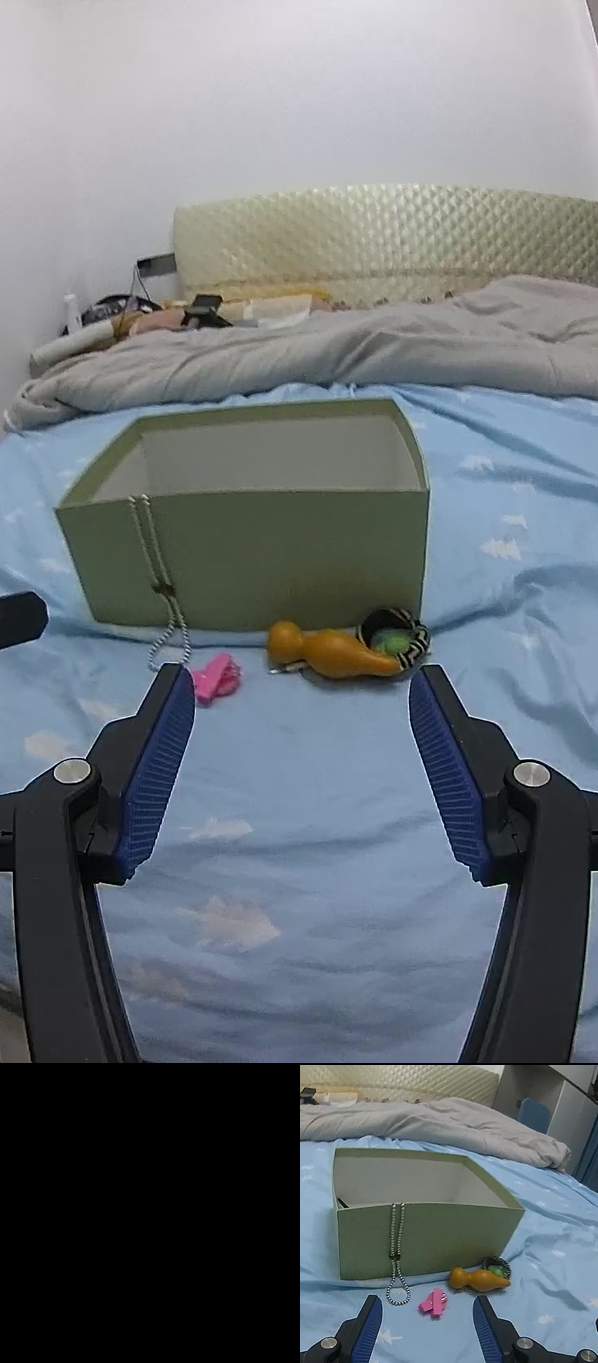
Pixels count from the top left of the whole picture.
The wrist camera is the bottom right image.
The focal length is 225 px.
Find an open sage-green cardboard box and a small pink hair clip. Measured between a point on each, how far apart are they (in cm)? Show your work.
Open sage-green cardboard box: pixel (432, 1241), depth ~ 26.6 cm
Small pink hair clip: pixel (433, 1303), depth ~ 25.1 cm
Difference across the image ~ 7.1 cm
Depth difference = 26.6 - 25.1 = 1.5 cm
Total distance = sqrt(difference across the image**2 + depth difference**2) = sqrt(7.1**2 + 1.5**2) = 7.3 cm
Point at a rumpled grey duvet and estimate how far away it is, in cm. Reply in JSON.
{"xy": [396, 1122], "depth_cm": 70.7}
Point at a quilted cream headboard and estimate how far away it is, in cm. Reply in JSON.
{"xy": [396, 1076], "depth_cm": 140.4}
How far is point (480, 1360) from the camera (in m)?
0.211
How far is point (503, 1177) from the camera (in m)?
0.681
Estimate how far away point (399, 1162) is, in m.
0.364
